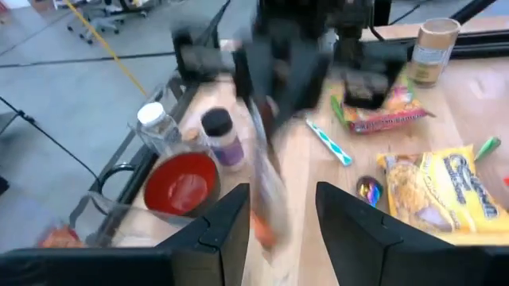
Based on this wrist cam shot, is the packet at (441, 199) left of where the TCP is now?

Nope

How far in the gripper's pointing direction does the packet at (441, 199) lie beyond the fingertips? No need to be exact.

Around 7 in

